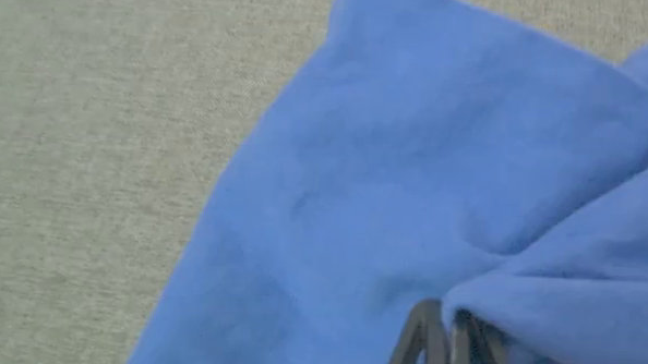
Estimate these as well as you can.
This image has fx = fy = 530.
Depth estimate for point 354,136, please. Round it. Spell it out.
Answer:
six inches
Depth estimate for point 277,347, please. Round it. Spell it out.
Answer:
six inches
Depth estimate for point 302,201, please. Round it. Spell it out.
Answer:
six inches
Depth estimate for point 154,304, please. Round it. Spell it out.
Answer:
six inches
